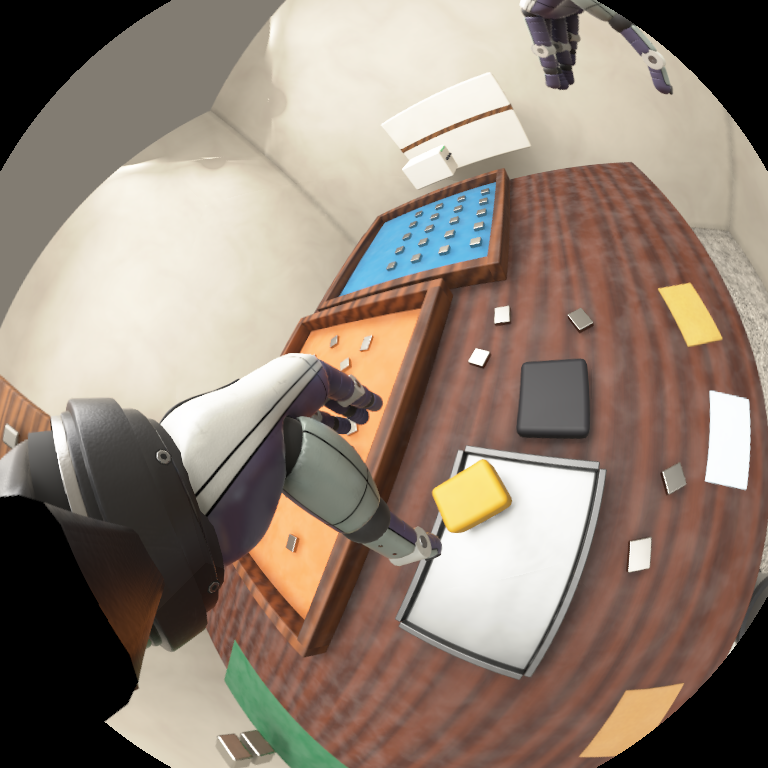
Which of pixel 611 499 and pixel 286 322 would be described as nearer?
pixel 611 499

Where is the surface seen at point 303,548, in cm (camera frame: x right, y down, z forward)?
(-15.9, 32.5, 43.6)

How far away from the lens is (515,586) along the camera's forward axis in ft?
0.699

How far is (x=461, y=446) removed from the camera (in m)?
0.370

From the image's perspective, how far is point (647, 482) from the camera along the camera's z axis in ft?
0.596

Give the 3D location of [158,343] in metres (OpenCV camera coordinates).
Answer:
(-1.325, -0.238, 1.144)

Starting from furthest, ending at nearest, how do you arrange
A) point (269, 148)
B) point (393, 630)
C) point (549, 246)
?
point (269, 148), point (549, 246), point (393, 630)

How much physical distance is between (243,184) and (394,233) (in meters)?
1.529

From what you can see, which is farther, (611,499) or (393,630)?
(393,630)

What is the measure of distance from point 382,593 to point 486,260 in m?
0.612

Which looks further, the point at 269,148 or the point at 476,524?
the point at 269,148

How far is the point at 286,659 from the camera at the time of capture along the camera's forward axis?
0.307 m

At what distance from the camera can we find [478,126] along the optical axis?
71.5 cm

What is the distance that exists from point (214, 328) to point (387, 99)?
5.944 feet

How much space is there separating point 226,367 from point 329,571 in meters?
1.543

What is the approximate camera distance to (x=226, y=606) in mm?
481

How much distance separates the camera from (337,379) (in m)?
0.146

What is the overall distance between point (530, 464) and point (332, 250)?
227.5cm

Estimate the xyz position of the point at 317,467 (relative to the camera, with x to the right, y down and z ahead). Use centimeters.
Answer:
(-2.1, 2.6, 7.8)

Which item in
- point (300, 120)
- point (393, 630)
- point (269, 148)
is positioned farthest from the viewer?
point (269, 148)

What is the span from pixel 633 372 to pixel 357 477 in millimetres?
386

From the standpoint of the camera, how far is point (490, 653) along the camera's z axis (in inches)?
6.89

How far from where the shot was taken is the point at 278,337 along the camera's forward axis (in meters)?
1.766
